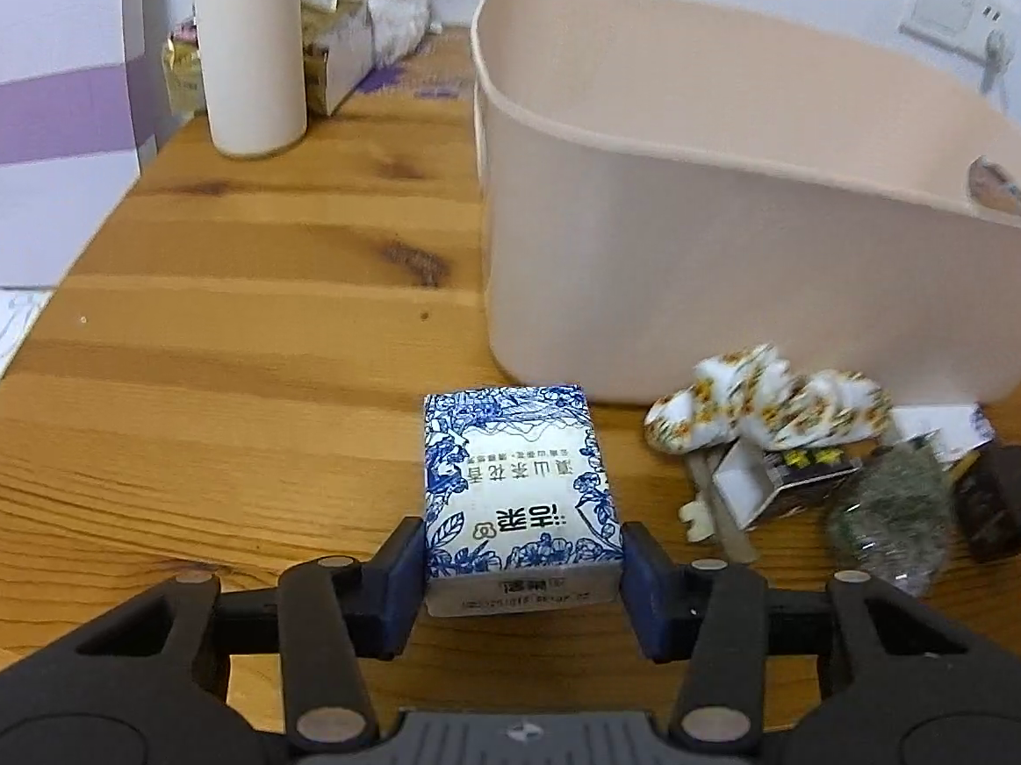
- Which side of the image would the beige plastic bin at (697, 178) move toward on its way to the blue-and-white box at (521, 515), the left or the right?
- left
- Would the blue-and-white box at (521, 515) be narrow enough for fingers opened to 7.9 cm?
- yep
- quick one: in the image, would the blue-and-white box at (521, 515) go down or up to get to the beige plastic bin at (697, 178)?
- up
